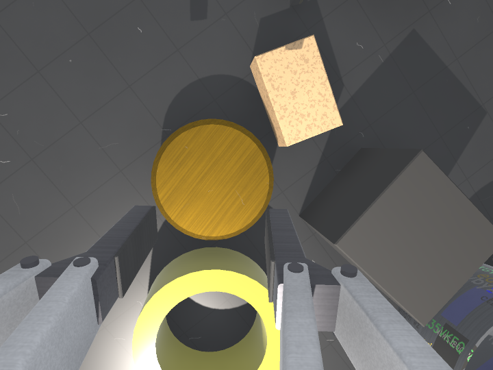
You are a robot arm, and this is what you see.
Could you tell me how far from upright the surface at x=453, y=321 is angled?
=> 1°.
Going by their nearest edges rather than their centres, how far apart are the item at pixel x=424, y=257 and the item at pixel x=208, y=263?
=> 5 centimeters.
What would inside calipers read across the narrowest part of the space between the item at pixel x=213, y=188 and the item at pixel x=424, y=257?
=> 3 centimeters.
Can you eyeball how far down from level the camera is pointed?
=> 81°.
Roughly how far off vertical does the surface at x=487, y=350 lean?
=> 90°.
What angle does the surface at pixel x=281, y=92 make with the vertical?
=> 90°.
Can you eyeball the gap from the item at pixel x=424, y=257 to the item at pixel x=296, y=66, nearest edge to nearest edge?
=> 3 centimeters.
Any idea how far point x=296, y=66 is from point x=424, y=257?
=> 15 centimeters.
